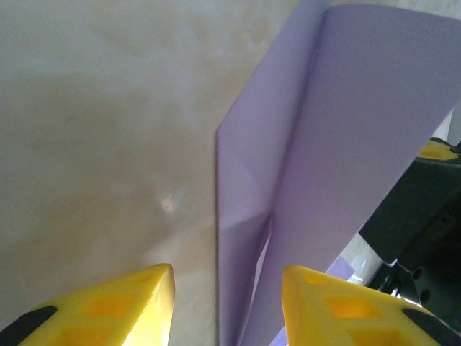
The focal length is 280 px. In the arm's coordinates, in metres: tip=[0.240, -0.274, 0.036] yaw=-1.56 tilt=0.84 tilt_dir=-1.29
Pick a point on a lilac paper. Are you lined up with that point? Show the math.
Lilac paper: pixel (385, 81)
Spot straight below the gripper: (184, 253)
Error right in the image ≈ 0.074 m
Error up in the image ≈ 0.065 m
Image right, in the arm's axes = (cos(yaw), sin(yaw)) = (cos(-1.56), sin(-1.56)) = (0.011, -1.000)
Image up, in the arm's axes = (-sin(yaw), cos(yaw)) = (1.000, 0.011)
Move = error right · image right + error up · image up = 0.074 · (0.011, -1.000) + 0.065 · (1.000, 0.011) = (0.066, -0.073) m
New position = tip + move = (0.240, -0.274) + (0.066, -0.073) = (0.306, -0.347) m
Distance to move = √(0.066² + (-0.073)²) = 0.098 m
Lined up (within 0.02 m)? 0.098 ≥ 0.02, so no
